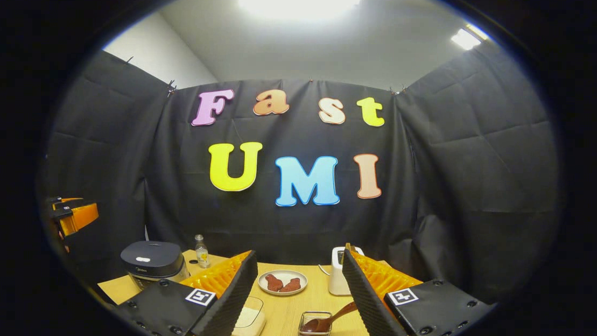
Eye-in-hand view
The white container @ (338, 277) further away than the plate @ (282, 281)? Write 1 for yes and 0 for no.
0

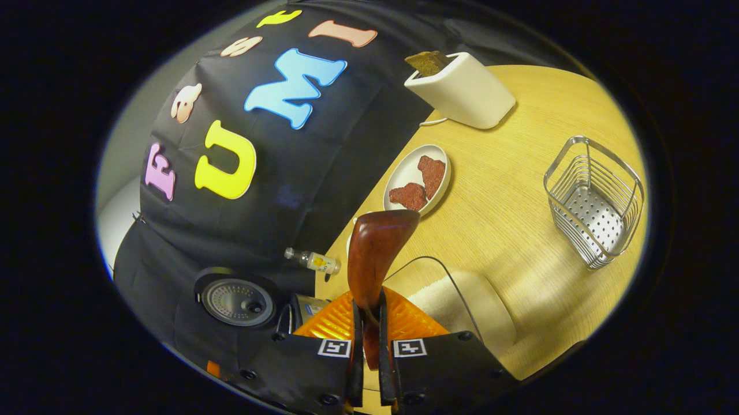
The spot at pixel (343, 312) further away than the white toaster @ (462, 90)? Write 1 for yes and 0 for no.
0

